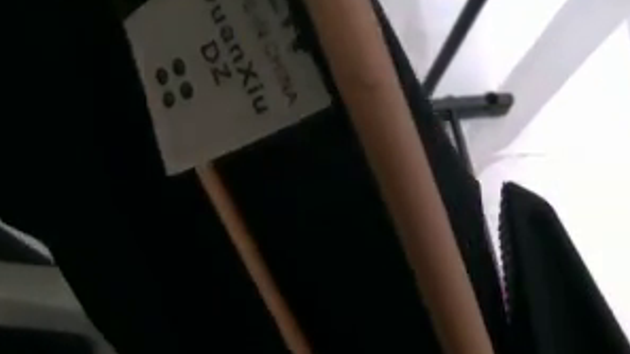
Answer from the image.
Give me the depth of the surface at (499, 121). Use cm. approx. 126.6 cm
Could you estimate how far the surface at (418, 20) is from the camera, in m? approx. 1.323 m
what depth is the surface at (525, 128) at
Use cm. approx. 126.8 cm
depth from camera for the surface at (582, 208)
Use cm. approx. 121.8 cm
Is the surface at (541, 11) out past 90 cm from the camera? yes
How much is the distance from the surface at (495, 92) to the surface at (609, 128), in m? approx. 0.248 m
